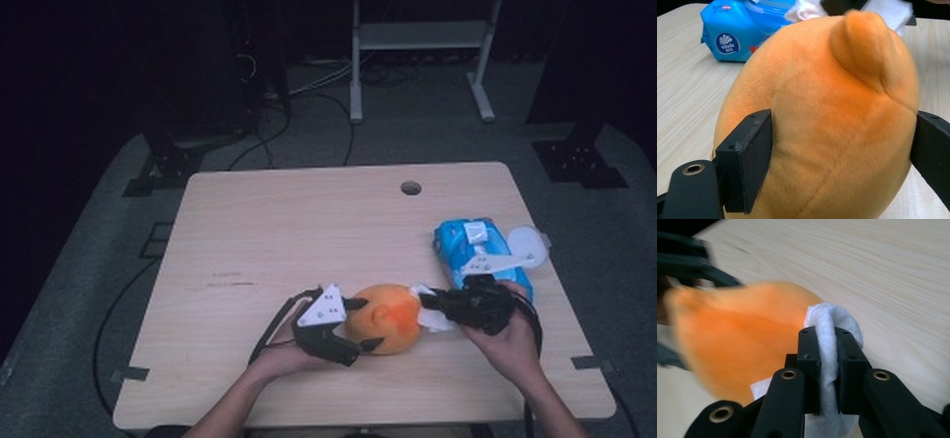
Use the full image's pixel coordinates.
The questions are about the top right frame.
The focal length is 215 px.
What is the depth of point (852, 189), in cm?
7.8
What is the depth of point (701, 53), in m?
0.330
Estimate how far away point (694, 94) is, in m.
0.256
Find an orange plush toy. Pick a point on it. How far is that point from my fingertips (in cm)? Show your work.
Where the fingertips would meet: pixel (839, 124), depth ≈ 11.4 cm
Orange plush toy: pixel (825, 120), depth ≈ 7.9 cm
Ahead = object depth - fingertip depth = 7.9 - 11.4 = -3.5 cm
Right of the fingertips ≈ -0.8 cm
Down from the fingertips ≈ -0.4 cm
Total distance = sqrt(ahead^2 + right^2 + down^2) = sqrt((-3.5)^2 + (-0.8)^2 + (-0.4)^2) = 3.6 cm
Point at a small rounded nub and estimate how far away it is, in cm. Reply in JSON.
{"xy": [861, 44], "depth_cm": 7.5}
